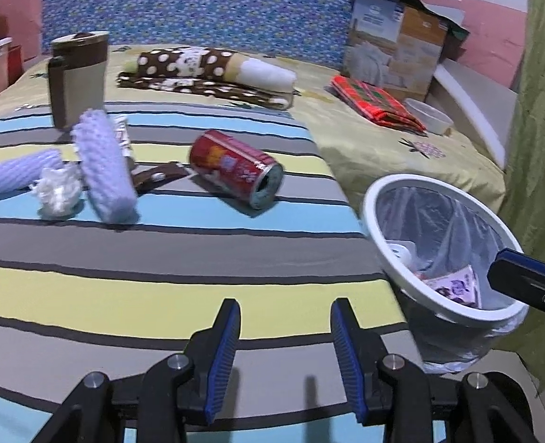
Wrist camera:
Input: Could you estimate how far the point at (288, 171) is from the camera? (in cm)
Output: 34.5 cm
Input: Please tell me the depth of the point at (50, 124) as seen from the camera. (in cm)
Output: 33.4 cm
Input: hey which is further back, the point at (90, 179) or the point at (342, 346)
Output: The point at (90, 179)
